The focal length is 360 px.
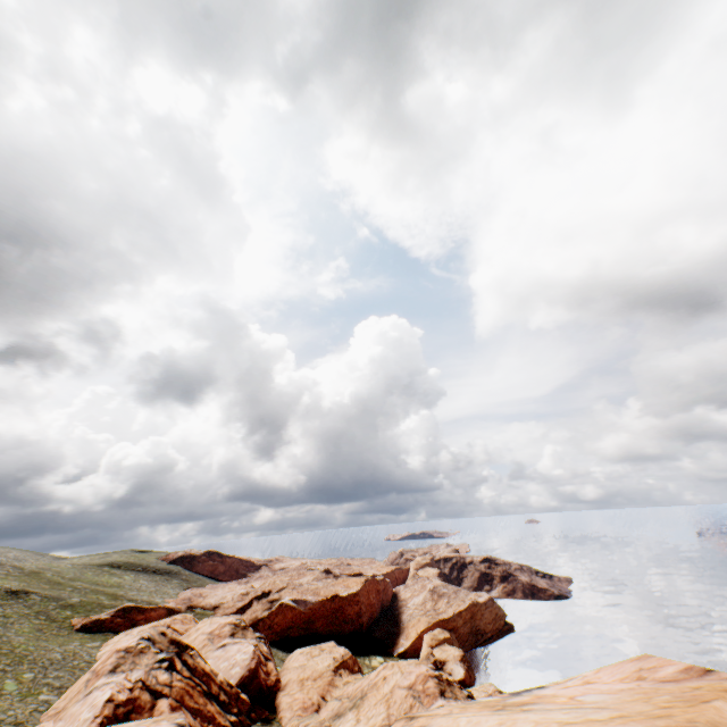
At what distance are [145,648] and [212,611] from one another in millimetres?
41100

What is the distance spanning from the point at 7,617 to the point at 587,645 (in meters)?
88.3

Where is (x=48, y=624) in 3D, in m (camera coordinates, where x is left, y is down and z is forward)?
(41.06, 33.95, 47.34)

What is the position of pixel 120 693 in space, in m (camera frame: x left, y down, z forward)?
(17.86, 24.30, 26.77)

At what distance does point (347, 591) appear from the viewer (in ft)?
232

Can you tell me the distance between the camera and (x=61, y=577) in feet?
219

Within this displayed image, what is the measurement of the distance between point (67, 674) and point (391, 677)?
32.5 m

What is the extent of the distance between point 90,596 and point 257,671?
130 feet

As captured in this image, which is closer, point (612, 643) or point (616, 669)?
point (616, 669)

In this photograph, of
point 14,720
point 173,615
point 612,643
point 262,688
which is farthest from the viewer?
point 612,643

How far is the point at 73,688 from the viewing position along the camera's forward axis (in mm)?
31422

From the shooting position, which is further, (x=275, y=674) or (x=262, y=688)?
(x=275, y=674)

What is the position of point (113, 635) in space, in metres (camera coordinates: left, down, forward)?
(33.91, 36.84, 49.22)

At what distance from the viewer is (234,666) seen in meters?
39.2

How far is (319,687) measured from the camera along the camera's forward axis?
4072 cm

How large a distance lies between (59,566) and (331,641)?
57655 mm

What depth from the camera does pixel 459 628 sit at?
216ft

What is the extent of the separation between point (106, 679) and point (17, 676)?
13.0 meters

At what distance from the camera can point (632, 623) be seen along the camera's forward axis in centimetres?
7294

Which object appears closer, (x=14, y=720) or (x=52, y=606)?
(x=14, y=720)

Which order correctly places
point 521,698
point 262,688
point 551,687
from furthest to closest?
point 262,688 → point 551,687 → point 521,698

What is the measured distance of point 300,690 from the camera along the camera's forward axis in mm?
39656

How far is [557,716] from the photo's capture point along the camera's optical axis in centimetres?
414
